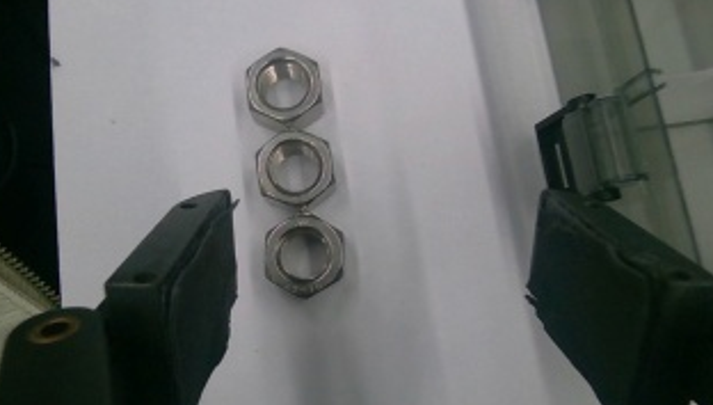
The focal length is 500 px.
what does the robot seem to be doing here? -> picking up metal parts
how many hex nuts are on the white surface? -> there are three hex nuts.
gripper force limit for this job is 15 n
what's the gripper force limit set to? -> 15 n
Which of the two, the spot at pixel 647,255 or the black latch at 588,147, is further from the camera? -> the black latch at 588,147
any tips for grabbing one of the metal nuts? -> grip it across two opposite flat sides so it doesn't slip or twist.
